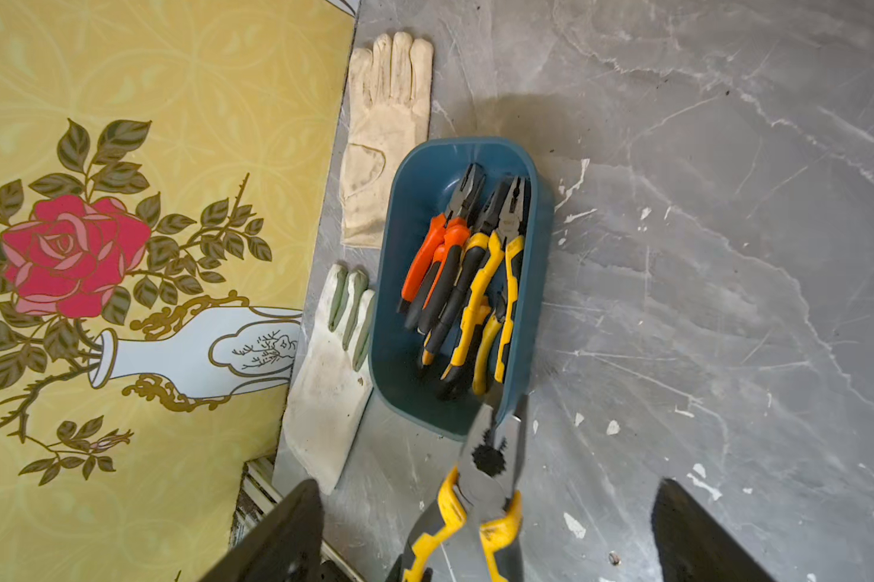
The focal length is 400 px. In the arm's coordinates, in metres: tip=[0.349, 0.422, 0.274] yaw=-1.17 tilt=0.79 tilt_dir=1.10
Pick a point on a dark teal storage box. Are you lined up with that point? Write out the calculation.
Dark teal storage box: pixel (433, 166)
Where the gripper would land if lowered vertically: (664, 378)
Offset right in the picture ≈ -0.185 m
Offset up in the picture ≈ 0.177 m
Picture right, in the arm's axes = (cos(yaw), sin(yaw)) = (cos(-1.17), sin(-1.17)) = (0.390, -0.921)
Picture up, in the arm's axes = (-sin(yaw), cos(yaw)) = (0.921, 0.390)
Move = offset right * picture right + offset up * picture up = -0.185 * (0.390, -0.921) + 0.177 * (0.921, 0.390) = (0.091, 0.239) m
New position = tip + move = (0.349, 0.422) + (0.091, 0.239) = (0.440, 0.661) m
Length of the move = sqrt(0.091^2 + 0.239^2) = 0.256 m
Lined up (within 0.02 m)? 0.256 >= 0.02, so no
